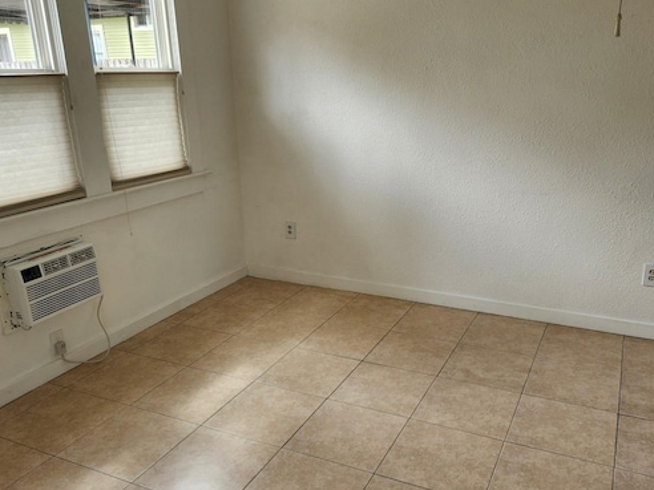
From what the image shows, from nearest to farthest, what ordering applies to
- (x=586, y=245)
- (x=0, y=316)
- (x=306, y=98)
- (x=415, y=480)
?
(x=415, y=480) → (x=0, y=316) → (x=586, y=245) → (x=306, y=98)

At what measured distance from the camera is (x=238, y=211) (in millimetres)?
4102

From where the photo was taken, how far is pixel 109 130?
301 cm

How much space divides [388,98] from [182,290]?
177 centimetres

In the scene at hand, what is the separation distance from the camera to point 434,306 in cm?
360

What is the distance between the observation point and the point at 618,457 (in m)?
2.10

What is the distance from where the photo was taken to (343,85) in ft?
11.6

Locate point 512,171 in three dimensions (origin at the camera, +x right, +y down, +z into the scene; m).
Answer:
(1.05, -0.41, 3.18)

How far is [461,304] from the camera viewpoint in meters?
3.53

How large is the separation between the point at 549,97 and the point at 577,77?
16 centimetres

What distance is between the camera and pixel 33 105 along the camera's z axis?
2603 mm

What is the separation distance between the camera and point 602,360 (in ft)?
9.32

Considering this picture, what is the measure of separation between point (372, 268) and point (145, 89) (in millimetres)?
1766

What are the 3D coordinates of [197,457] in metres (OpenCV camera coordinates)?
(-0.51, 0.84, 2.19)

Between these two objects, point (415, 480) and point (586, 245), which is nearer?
point (415, 480)

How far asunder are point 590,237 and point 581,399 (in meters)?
0.98

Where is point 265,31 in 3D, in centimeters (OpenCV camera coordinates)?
(-39, -137, 369)

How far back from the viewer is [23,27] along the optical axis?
8.43 ft

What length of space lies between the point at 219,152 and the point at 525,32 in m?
2.02

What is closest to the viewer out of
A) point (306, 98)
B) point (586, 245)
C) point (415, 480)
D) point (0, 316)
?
point (415, 480)

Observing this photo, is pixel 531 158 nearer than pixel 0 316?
No

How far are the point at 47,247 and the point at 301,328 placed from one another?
4.65ft
